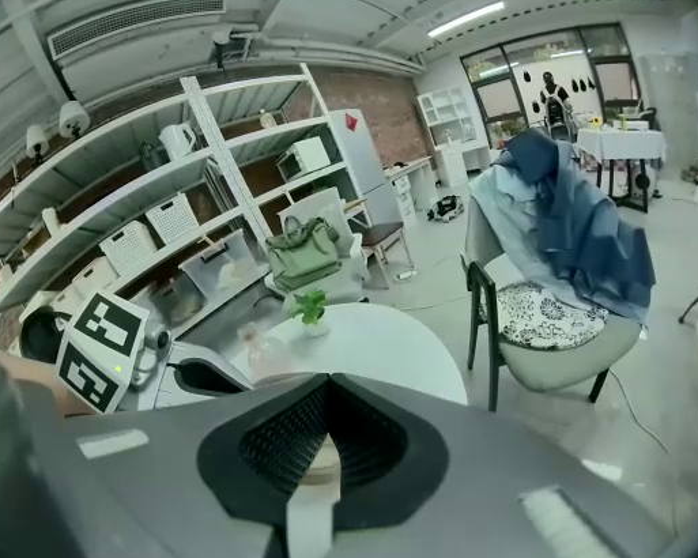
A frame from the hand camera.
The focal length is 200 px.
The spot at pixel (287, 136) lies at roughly 1.46 m from the camera.
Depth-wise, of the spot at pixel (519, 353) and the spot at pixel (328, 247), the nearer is the spot at pixel (519, 353).
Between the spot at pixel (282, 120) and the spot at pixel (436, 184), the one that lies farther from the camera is the spot at pixel (436, 184).
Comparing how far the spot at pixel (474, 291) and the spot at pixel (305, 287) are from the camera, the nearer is the spot at pixel (474, 291).
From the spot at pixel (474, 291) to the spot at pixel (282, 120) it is 2.33 m.
